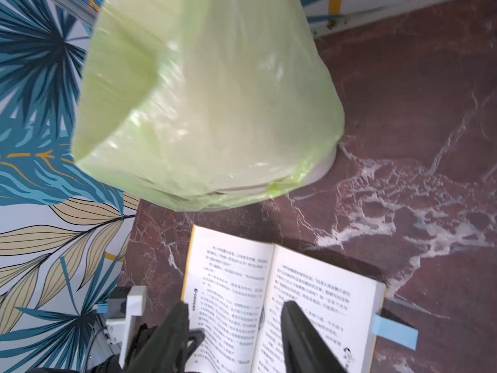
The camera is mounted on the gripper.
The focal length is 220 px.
tool tip to the book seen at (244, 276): 21.6 cm
the pale blue sticky note seen at (389, 329) offset left or right of the fingertips: 17.0 cm right
gap fingertips the page seen at (229, 261): 22.1 cm
fingertip plane to the pale blue sticky note seen at (389, 329): 8.6 cm
wrist-cam vertical offset from the tool axis to the pale blue sticky note seen at (389, 329): 14.7 cm down
